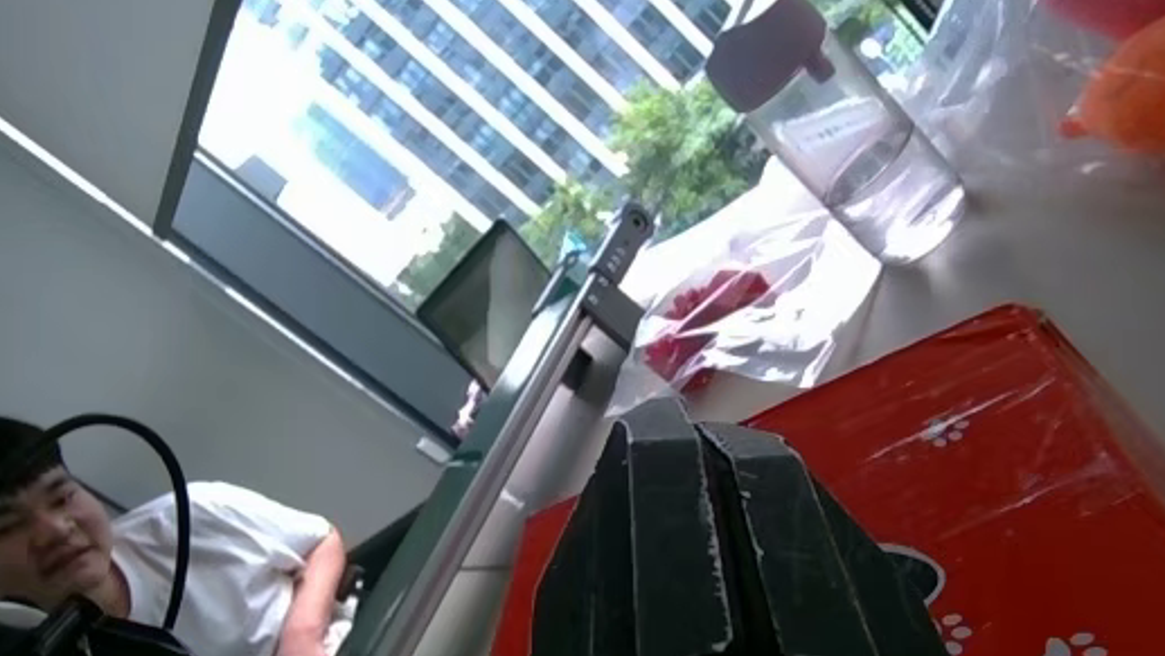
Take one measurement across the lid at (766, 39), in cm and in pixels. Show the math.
Real size ≈ 5.9 cm
Edges: (717, 89), (806, 0)
Apparent size = √((806 − 717)² + (89 − 0)²) = 126 px
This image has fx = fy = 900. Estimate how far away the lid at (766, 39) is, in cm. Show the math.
Depth = focal length × real size ÷ apparent size = 900 × 5.9 ÷ 126 = 42.1 cm
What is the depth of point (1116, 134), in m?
0.367
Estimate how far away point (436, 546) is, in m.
0.607
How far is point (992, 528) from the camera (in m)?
0.187
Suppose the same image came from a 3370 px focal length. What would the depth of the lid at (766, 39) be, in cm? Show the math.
Depth = focal length × real size ÷ apparent size = 3370 × 5.9 ÷ 126 = 157.8 cm
